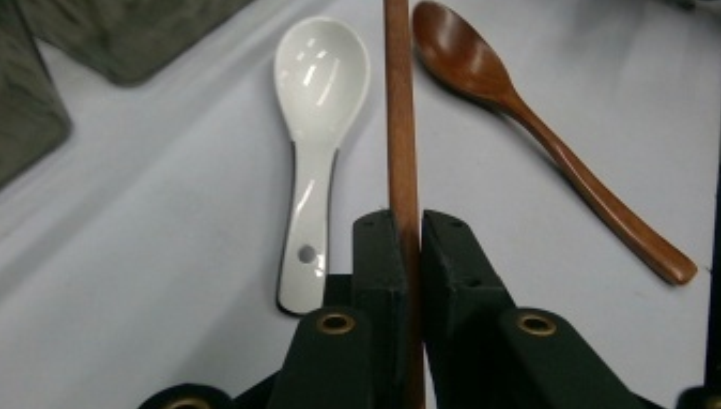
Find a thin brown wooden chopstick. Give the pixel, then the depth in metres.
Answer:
[399, 93], 0.118 metres

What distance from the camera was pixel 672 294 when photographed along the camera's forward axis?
0.642ft

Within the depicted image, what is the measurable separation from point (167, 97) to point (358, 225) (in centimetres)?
14.3

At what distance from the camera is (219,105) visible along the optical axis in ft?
0.671

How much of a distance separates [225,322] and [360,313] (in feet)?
0.318

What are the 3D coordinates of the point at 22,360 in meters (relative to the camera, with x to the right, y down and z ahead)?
(-0.101, 0.047, 0.137)

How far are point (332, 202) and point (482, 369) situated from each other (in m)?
0.120

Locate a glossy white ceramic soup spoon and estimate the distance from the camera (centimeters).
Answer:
(313, 114), 19.5 centimeters

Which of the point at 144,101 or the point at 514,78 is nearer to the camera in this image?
the point at 144,101

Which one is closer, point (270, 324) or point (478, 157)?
point (270, 324)

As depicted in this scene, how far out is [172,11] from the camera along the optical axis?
19.6cm

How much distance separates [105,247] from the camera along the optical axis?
160 millimetres

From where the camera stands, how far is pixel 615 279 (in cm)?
19.4

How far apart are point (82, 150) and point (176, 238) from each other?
0.054 meters

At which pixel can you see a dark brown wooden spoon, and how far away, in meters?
[531,125], 0.221 meters

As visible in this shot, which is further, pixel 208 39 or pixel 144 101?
pixel 208 39

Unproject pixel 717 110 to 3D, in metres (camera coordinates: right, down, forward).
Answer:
(0.215, -0.057, 0.277)

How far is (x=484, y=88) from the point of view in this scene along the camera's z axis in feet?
0.749

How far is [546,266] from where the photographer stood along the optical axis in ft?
0.628

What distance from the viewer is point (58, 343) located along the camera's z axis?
0.462 ft
